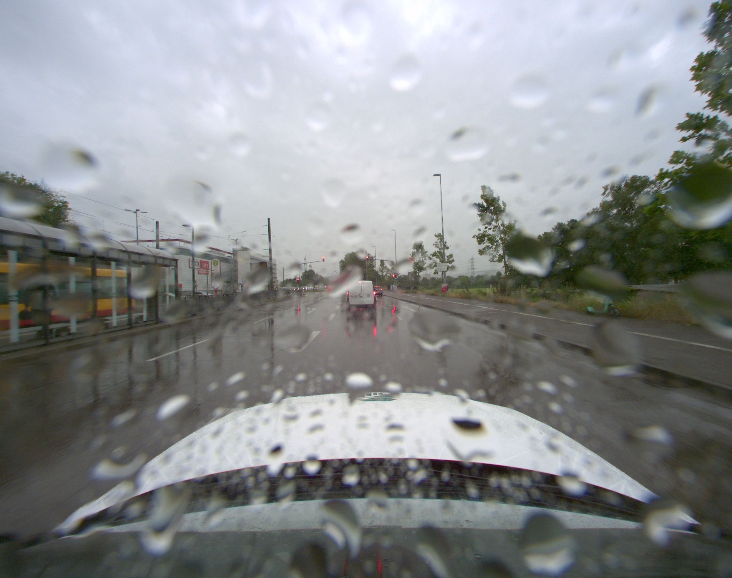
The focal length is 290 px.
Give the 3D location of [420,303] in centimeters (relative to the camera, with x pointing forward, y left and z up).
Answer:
(2138, -406, -103)

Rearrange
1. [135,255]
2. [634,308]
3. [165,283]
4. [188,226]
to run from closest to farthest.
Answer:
[634,308] < [135,255] < [165,283] < [188,226]

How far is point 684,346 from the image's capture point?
562 centimetres

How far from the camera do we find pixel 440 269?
28456 mm

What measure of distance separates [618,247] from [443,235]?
84.0ft

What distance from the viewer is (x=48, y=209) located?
3479 cm

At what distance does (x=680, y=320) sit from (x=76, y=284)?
17.1 meters

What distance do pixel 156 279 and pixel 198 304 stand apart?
3.37 metres

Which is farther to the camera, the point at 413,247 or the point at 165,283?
the point at 413,247

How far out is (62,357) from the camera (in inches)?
258

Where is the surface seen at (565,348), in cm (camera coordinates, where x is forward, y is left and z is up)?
(650, -454, -134)

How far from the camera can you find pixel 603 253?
3726 cm

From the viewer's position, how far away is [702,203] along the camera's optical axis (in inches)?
318

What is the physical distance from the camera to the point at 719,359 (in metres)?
4.80

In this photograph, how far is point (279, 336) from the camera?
28.3 ft

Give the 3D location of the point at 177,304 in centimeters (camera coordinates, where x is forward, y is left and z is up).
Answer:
(1297, 849, -65)

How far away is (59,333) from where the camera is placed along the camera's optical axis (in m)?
8.35

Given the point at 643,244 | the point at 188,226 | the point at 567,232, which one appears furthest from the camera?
the point at 567,232

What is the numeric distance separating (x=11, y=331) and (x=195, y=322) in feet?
20.2

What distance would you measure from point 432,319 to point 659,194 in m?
7.93

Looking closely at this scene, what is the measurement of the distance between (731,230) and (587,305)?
470cm

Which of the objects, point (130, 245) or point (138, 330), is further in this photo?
point (130, 245)
